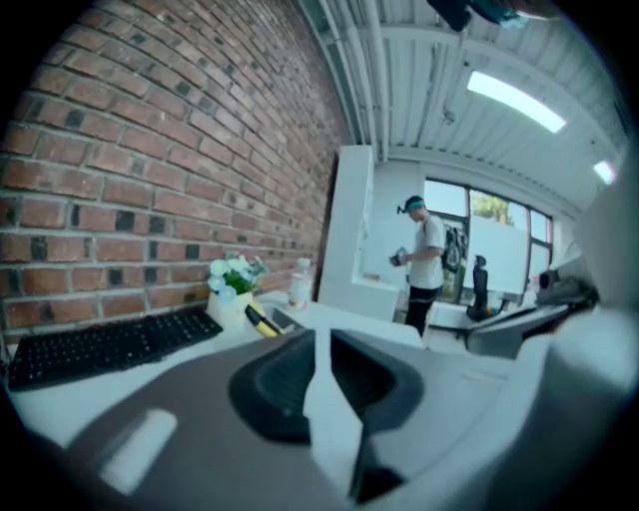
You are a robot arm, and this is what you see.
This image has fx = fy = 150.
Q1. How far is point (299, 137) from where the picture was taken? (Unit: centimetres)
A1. 67.1

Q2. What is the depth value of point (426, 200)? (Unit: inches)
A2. 85.1

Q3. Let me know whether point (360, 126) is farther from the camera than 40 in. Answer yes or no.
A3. yes

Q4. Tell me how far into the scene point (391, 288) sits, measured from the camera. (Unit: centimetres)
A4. 105.6

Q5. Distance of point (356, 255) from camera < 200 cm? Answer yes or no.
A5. yes

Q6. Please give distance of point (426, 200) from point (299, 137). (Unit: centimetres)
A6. 245.8

